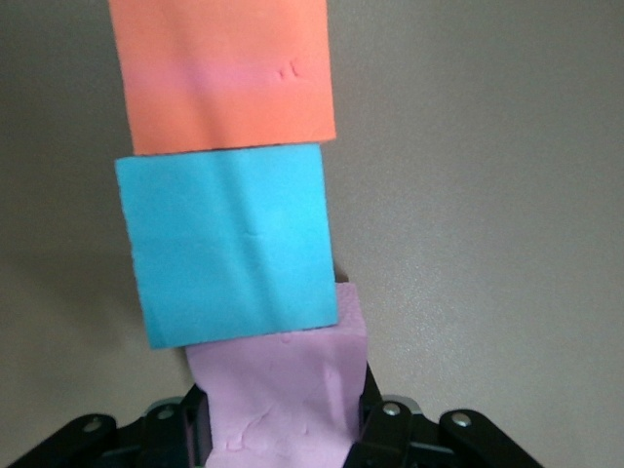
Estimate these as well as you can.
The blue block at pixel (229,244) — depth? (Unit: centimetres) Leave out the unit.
10.9
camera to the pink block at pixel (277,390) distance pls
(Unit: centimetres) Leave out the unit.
11.9
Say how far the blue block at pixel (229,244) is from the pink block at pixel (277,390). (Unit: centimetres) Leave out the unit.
4.9
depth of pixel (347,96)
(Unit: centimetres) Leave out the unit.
16.6
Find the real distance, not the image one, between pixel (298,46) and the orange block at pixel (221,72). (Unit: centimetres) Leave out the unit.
2.4
